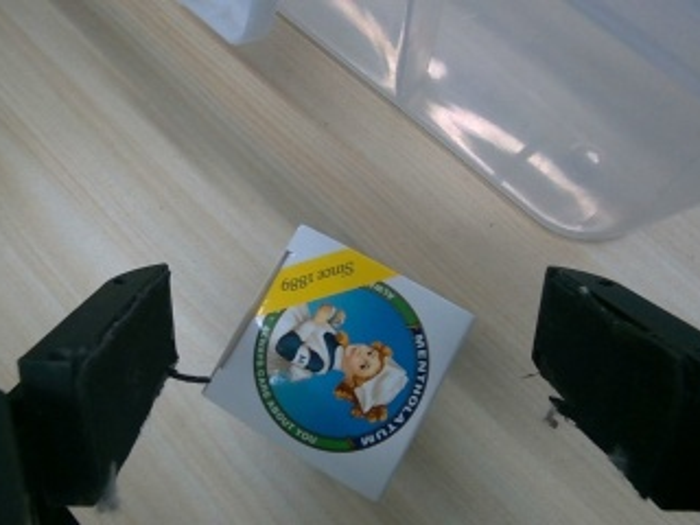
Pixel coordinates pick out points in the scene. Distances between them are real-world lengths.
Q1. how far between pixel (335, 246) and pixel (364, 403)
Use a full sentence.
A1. Between pixel (335, 246) and pixel (364, 403), the distance is 34mm.

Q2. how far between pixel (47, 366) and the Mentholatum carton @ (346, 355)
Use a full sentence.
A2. Between pixel (47, 366) and the Mentholatum carton @ (346, 355), the distance is 58mm.

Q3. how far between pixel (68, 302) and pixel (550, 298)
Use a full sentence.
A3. Between pixel (68, 302) and pixel (550, 298), the distance is 166mm.

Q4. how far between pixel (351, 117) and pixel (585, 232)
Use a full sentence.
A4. Between pixel (351, 117) and pixel (585, 232), the distance is 94mm.

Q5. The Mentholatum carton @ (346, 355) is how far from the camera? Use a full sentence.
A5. Judging by eye, the Mentholatum carton @ (346, 355) is 102mm from the camera.

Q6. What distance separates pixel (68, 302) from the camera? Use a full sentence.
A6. From the viewpoint of this photo, pixel (68, 302) is 173mm away.

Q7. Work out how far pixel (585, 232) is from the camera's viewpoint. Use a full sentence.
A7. The estimated depth of pixel (585, 232) from the camera is 173mm.

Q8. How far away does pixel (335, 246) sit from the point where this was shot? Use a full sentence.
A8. Relative to the camera, pixel (335, 246) sits at a depth of 105mm.

